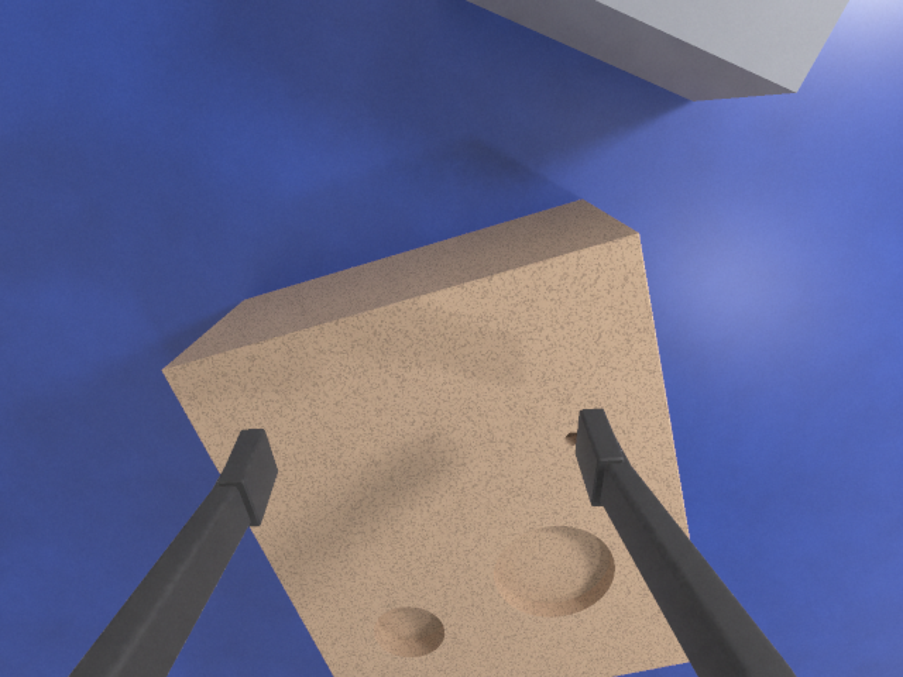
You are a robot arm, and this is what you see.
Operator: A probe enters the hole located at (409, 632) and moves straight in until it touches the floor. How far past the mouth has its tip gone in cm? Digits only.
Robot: 0.9
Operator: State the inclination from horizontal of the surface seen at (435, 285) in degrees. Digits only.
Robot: 89
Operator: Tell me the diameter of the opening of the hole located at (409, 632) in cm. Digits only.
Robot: 3.0
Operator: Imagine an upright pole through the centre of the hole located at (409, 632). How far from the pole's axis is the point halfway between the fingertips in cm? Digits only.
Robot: 11.7
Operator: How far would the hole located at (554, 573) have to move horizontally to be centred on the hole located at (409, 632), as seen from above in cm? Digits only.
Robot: 6.8
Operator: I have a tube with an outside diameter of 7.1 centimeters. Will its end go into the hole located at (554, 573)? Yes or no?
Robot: no
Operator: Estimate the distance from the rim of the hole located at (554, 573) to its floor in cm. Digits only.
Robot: 0.7
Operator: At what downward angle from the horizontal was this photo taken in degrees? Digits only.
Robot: 68
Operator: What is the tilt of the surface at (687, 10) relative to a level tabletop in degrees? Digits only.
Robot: 0
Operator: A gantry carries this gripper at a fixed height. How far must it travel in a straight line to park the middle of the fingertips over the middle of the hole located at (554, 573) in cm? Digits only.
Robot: 9.6
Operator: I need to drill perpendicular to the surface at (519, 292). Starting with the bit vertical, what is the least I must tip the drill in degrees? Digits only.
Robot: 0
